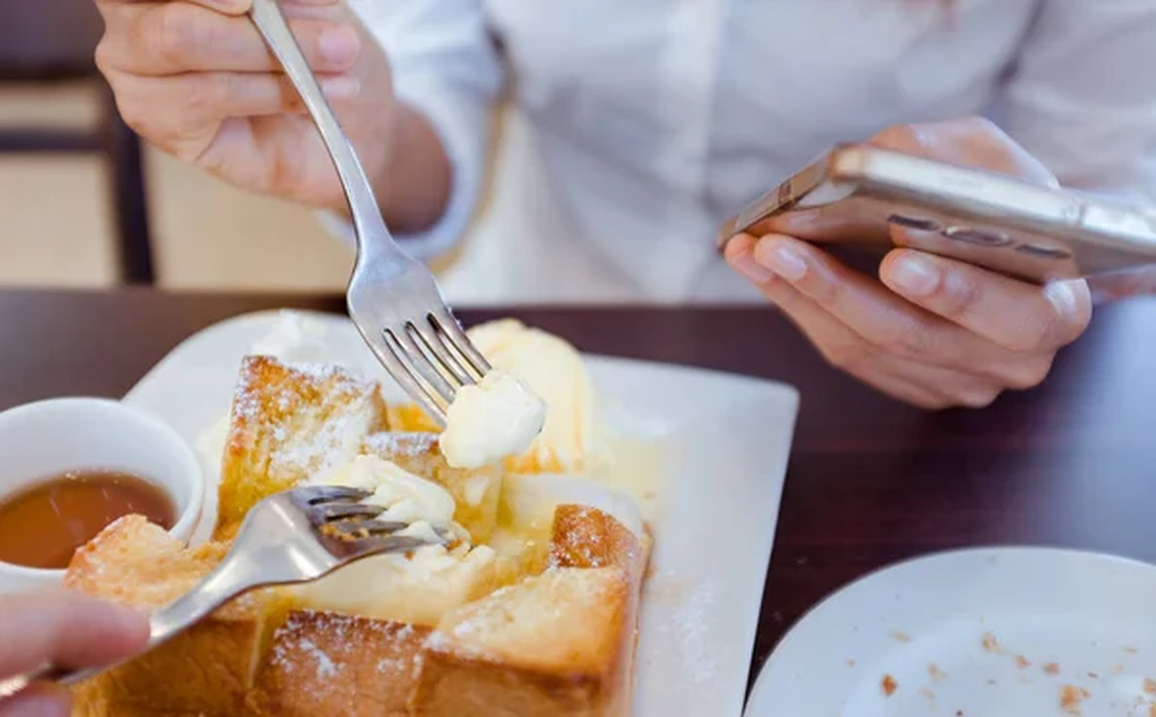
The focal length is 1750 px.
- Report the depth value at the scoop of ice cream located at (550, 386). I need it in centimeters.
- 52.9 cm.
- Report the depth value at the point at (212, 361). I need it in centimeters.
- 55.8 cm.
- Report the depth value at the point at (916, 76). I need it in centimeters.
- 65.5 cm.
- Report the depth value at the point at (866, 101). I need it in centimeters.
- 66.2 cm.
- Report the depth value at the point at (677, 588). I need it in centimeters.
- 48.2 cm.
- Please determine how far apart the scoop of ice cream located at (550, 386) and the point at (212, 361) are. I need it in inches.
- 4.4 in.
